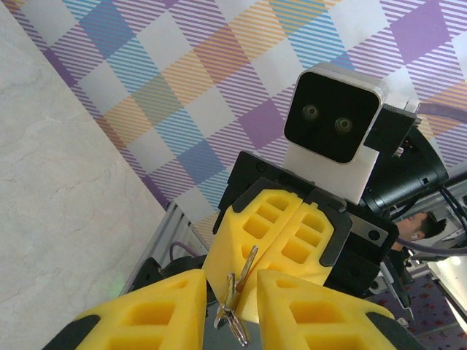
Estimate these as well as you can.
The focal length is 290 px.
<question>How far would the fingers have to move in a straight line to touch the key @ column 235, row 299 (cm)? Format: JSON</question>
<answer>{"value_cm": 1.1}</answer>
